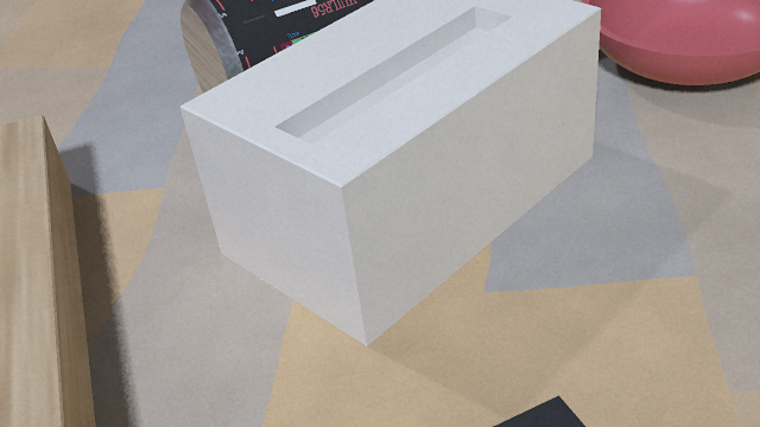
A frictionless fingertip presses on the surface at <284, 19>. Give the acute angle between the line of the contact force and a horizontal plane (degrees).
41
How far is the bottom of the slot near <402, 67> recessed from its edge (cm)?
0.7
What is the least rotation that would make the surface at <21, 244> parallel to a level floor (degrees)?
0
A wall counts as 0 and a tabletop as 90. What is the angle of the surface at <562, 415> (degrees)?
90
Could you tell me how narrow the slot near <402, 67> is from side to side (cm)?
1.4
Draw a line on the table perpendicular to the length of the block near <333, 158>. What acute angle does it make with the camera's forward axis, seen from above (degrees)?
47
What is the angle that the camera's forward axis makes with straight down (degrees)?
52
